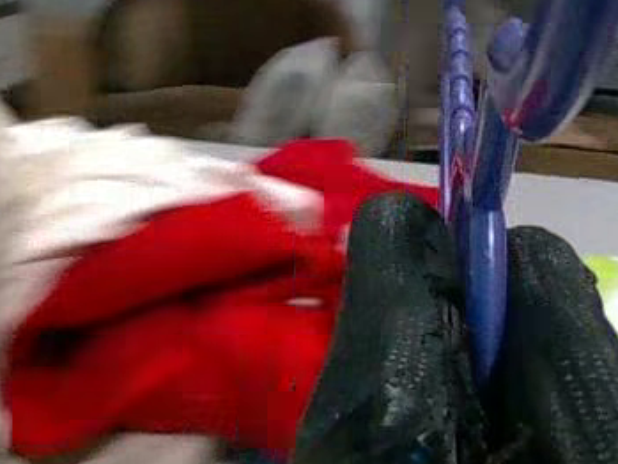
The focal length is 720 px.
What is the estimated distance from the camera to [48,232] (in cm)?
31.4

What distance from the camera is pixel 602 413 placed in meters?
0.059

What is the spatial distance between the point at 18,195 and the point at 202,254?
3.20 inches

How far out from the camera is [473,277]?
76mm

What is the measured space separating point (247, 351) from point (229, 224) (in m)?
0.064

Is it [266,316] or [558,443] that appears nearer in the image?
[558,443]

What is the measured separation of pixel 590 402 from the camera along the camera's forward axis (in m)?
0.060

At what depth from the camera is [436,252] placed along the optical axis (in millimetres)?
80

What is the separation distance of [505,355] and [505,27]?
3.2 centimetres

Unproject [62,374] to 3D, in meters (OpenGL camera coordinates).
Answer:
(-0.101, -0.058, -0.319)

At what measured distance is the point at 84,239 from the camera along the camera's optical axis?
31.9 cm

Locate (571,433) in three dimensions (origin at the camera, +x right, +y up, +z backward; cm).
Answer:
(2.2, -1.7, -5.9)

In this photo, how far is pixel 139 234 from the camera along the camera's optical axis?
0.329 metres

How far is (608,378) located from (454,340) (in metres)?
0.014

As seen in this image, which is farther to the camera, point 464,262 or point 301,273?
point 301,273

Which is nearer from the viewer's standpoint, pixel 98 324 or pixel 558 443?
pixel 558 443

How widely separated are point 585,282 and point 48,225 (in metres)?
0.278

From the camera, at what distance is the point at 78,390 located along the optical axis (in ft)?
1.030

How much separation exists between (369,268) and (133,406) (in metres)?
0.255

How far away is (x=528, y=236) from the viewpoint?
0.083 meters

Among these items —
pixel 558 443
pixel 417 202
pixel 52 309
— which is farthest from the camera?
pixel 52 309

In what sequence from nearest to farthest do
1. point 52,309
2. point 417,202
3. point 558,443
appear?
1. point 558,443
2. point 417,202
3. point 52,309

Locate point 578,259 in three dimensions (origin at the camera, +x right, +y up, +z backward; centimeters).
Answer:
(3.1, -0.3, -8.0)
